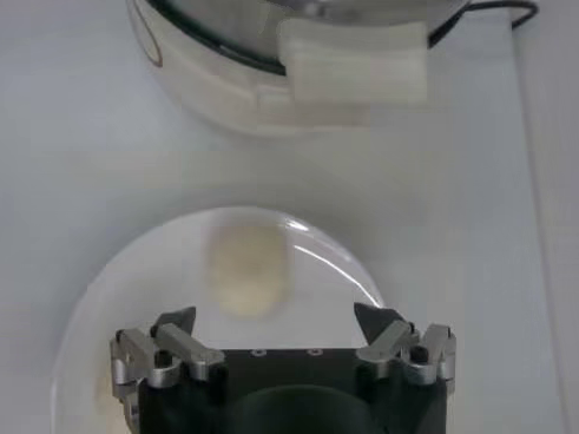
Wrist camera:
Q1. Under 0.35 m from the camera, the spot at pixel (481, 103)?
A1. no

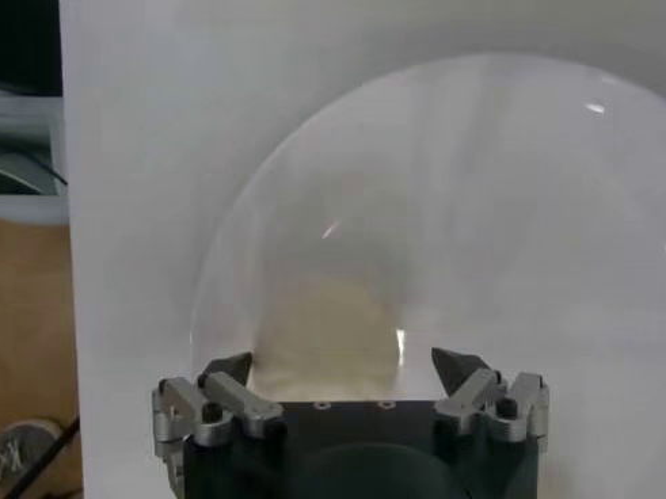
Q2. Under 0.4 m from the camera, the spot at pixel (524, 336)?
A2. yes

